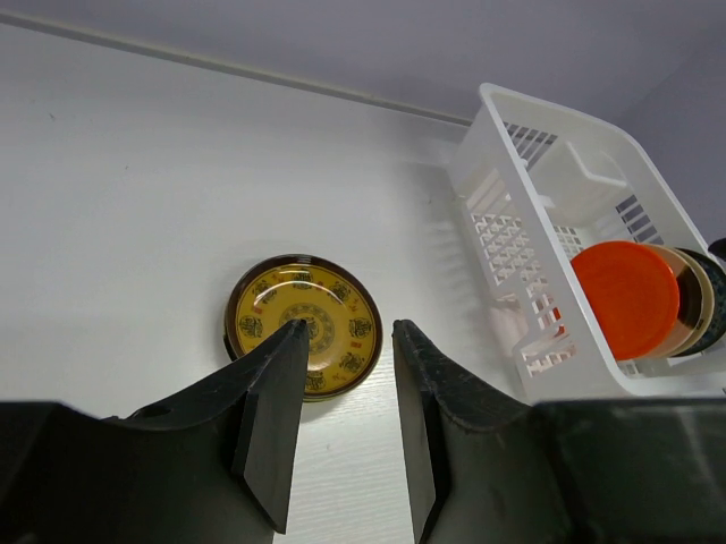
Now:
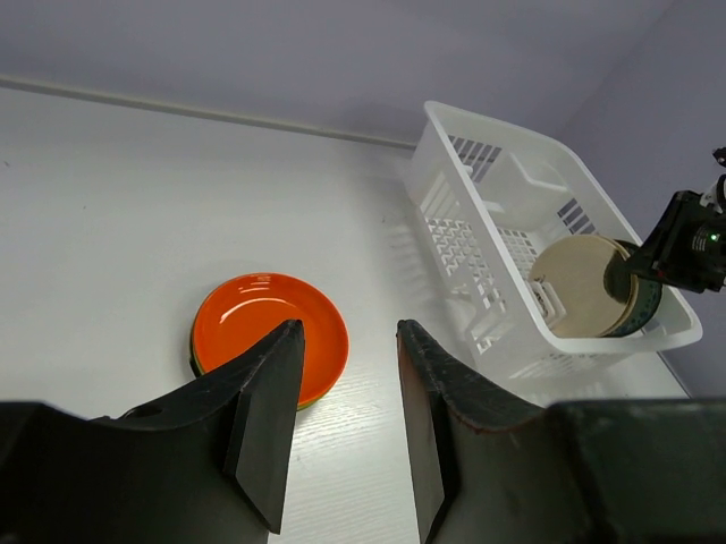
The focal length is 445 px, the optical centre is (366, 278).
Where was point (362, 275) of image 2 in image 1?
[402, 263]
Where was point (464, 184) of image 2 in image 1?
[520, 177]
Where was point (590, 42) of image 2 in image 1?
[668, 23]
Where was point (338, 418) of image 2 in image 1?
[370, 408]
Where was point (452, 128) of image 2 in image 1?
[507, 114]
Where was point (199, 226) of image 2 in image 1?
[240, 202]
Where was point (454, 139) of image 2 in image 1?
[508, 126]
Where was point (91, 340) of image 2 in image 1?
[129, 312]
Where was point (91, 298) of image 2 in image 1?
[131, 270]
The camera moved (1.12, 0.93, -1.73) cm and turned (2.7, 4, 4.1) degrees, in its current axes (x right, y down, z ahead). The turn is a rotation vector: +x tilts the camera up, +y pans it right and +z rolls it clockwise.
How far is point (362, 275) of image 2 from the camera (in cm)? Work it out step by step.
Match in image 1: (402, 263)
Lens distortion: small
Corrected for the turn = (402, 263) rotated by (-2.7, -4, -4.1) degrees = (370, 283)
Disparity in x = 370 - 362 = 8 px, too small to triangulate
Depth by eye ~ 57.9 cm
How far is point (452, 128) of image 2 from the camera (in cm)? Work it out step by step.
Match in image 1: (507, 114)
Lens distortion: small
Corrected for the turn = (507, 114) rotated by (-2.7, -4, -4.1) degrees = (461, 132)
Disparity in x = 461 - 452 = 9 px, too small to triangulate
Depth by eye ~ 67.1 cm
